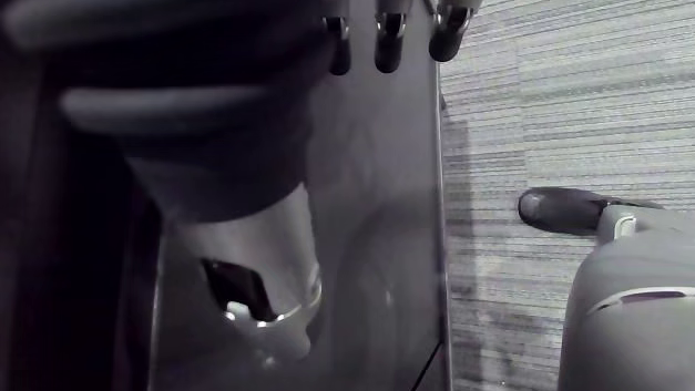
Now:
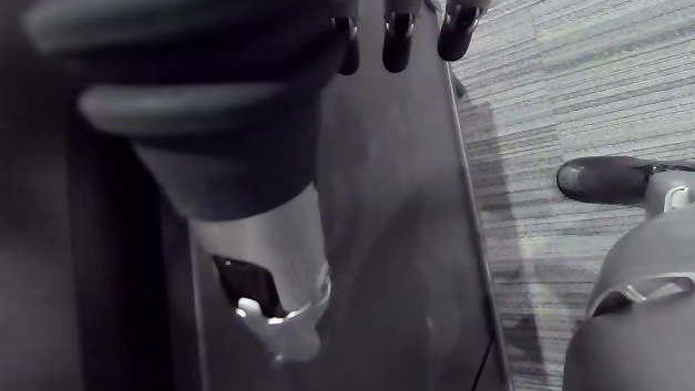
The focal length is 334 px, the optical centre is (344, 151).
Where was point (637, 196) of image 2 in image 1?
[590, 229]
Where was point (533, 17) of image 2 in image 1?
[518, 47]
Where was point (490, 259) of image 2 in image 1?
[448, 274]
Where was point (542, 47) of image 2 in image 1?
[522, 76]
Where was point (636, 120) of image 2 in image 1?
[598, 157]
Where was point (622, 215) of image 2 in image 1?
[574, 244]
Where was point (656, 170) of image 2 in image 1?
[610, 204]
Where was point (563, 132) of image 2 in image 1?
[530, 159]
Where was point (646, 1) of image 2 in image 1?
[620, 50]
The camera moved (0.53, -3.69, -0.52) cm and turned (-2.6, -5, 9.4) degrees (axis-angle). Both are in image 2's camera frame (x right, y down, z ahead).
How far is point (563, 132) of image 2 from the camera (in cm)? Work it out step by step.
Match in image 1: (530, 159)
Lens distortion: small
Without the rotation = (530, 159) rotated by (2.6, 5, -9.4) degrees = (568, 109)
Shift in y = 109 - 132 = -23 px
Pixels from centre = 109 - 151 = -42 px
Depth = (focal length · move down - pixels from centre · move ahead) / shift = (334 · (-3.69) - (-42) · (-0.52)) / (-23) = (-1232.46 - 21.84) / (-23) = -1254.3 / (-23) = 54.5 cm
